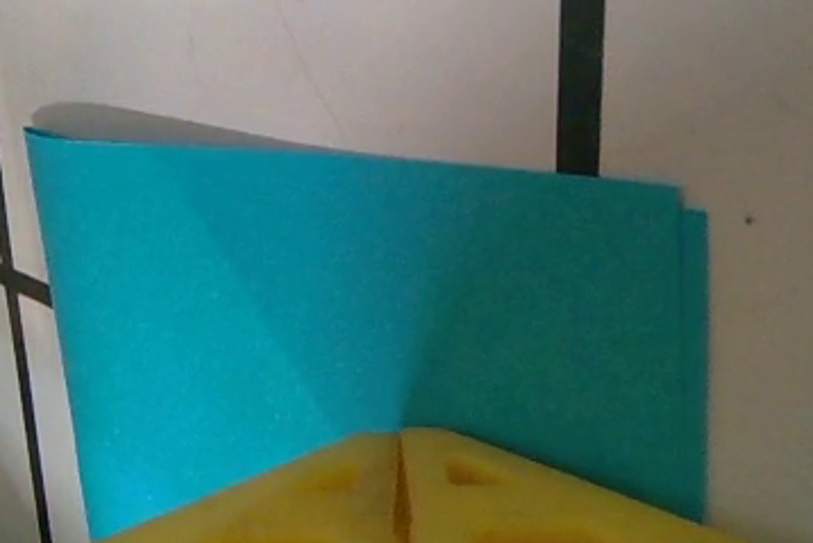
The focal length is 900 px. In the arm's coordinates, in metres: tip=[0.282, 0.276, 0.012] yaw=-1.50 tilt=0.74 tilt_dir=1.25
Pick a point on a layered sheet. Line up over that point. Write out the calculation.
Layered sheet: at (339, 285)
Spot straight below the gripper: (413, 469)
Error right in the picture ≈ -0.009 m
Error up in the picture ≈ 0.019 m
Picture right, in the arm's axes = (cos(yaw), sin(yaw)) = (cos(-1.50), sin(-1.50)) = (0.071, -0.997)
Picture up, in the arm's axes = (-sin(yaw), cos(yaw)) = (0.997, 0.071)
Move = error right × picture right + error up × picture up = -0.009 × (0.071, -0.997) + 0.019 × (0.997, 0.071) = (0.018, 0.010) m
Goal = tip + move = (0.282, 0.276) + (0.018, 0.010) = (0.300, 0.286) m
Length of the move = √(0.018² + 0.010²) = 0.021 m
Already lined up (within 0.02 m)? 0.021 ≥ 0.02, so no
